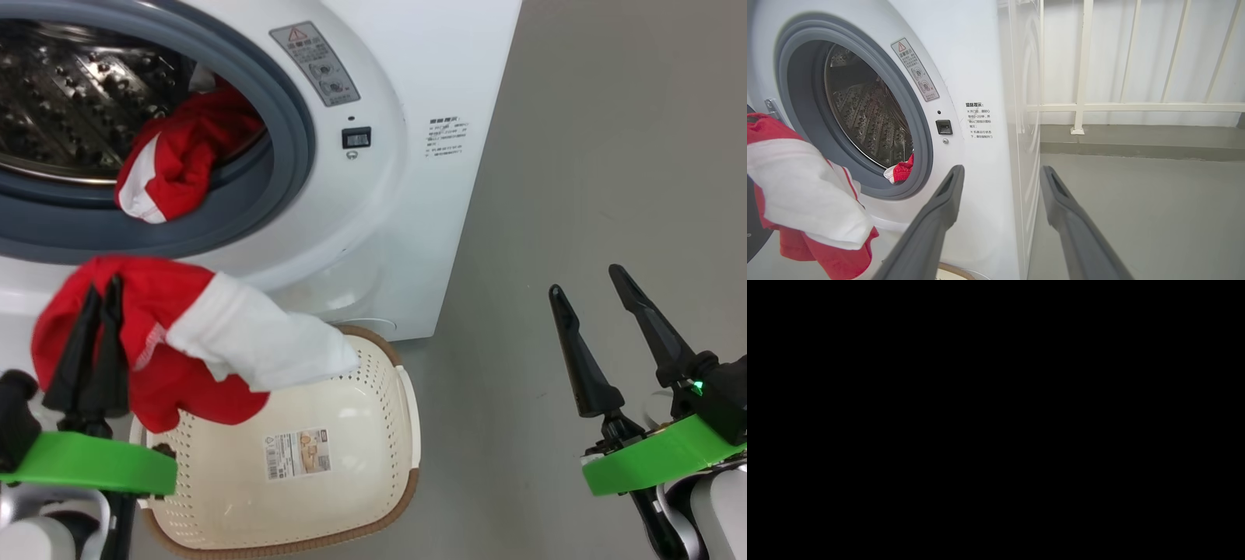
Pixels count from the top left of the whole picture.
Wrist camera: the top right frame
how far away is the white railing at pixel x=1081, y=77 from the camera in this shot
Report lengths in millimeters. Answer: 1023 mm
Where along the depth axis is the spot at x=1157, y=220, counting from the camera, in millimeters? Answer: 641 mm
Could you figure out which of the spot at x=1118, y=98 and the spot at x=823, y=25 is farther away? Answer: the spot at x=1118, y=98
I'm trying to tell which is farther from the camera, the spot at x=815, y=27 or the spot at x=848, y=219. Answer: the spot at x=815, y=27
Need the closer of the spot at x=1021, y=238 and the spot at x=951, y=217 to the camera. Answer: the spot at x=951, y=217
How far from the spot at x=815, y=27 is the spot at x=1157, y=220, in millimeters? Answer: 1001 mm
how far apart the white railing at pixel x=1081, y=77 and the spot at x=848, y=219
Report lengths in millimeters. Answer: 1148 mm
